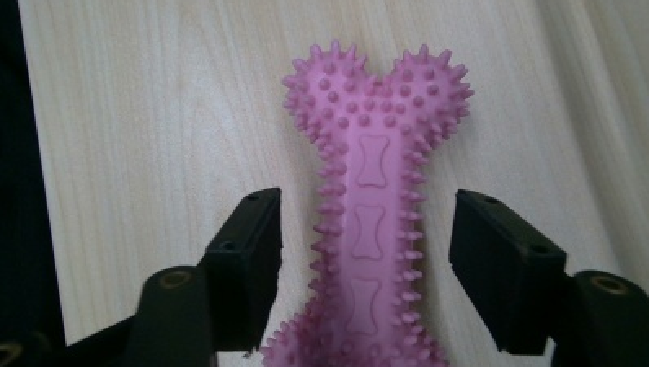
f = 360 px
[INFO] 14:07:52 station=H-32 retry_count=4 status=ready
In terms of depth, which comes first from the camera: pixel (398, 170) or pixel (496, 155)?
Pixel (398, 170)
how far away is the bone at (370, 194) from the camera in this shot
Roughly is fine.
10 cm
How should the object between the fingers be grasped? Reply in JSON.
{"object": "pink spiky bone-shaped toy", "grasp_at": "narrow middle shaft", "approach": "close a finger on each side", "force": "gentle but firm"}
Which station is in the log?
The station in the log is H-32.
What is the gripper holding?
Nothing, its fingers are open
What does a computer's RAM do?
Temporarily stores data in use
Which of these is closer to the viewer: pixel (589, 292) or pixel (167, 245)?
Pixel (589, 292)
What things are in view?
A pink spiky bone-shaped toy lies on a pale wood-grain surface between two black gripper fingers.
